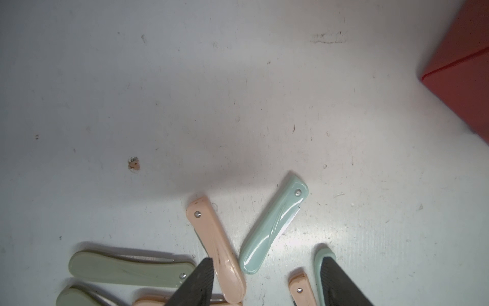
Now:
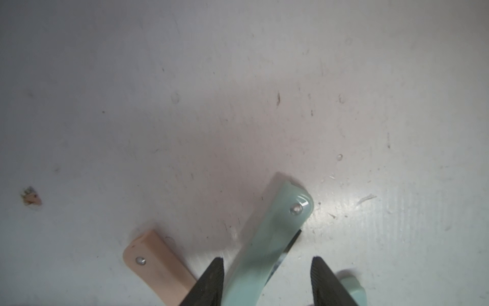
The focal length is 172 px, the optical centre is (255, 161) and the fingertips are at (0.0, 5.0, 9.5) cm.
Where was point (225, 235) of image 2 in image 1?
[251, 206]
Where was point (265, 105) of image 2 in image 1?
[286, 131]
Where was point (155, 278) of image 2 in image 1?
[203, 228]
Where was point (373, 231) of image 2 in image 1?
[342, 217]
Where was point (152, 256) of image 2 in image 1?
[207, 212]
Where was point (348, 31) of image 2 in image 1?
[332, 100]
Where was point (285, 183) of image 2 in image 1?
[293, 176]
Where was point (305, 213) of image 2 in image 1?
[303, 196]
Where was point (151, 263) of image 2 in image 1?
[204, 217]
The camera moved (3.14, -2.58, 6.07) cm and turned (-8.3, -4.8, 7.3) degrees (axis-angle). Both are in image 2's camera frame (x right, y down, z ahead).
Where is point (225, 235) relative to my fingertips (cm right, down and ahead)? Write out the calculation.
Same point in image 1: (251, 206)
Lens distortion: small
Corrected for the turn = (251, 206) rotated by (8.3, 4.8, -7.3) degrees = (269, 180)
Shift in y = 180 − 235 = -55 px
Pixels from centre = 180 − 161 = 19 px
Depth = (focal length × move down − pixels from centre × move ahead) ÷ shift = (172 × (-2.58) − 19 × 6.07) ÷ (-55) = (-443.76 − 115.33) ÷ (-55) = -559.09 ÷ (-55) = 10.2 cm
Right of the camera ≈ -1.8 cm
Down from the camera ≈ 4.1 cm
Offset = (right, down, depth) − fingertips = (-1.8, 4.1, 10.2) − (0.0, 5.0, 9.5) = (-1.8, -0.9, 0.7) cm
If I closed now, would that point be between the fingertips? maybe
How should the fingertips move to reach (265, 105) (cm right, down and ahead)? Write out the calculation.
Same point in image 1: (286, 131)
Lens distortion: small
Corrected for the turn = (286, 131) rotated by (8.3, 4.8, -7.3) degrees = (297, 99)
Shift in x = 297 − 265 = 32 px
Pixels from centre = 297 − 255 = 42 px
Depth = (focal length × move right − pixels from centre × move ahead) ÷ shift = (172 × 3.14 − 42 × 6.07) ÷ 32 = (540.08 − 254.94) ÷ 32 = 285.14 ÷ 32 = 8.9 cm
Right of the camera ≈ 0.5 cm
Down from the camera ≈ -2.7 cm
Offset = (right, down, depth) − fingertips = (0.5, -2.7, 8.9) − (0.0, 5.0, 9.5) = (0.5, -7.7, -0.6) cm
If I closed now, would that point be between the fingertips? no
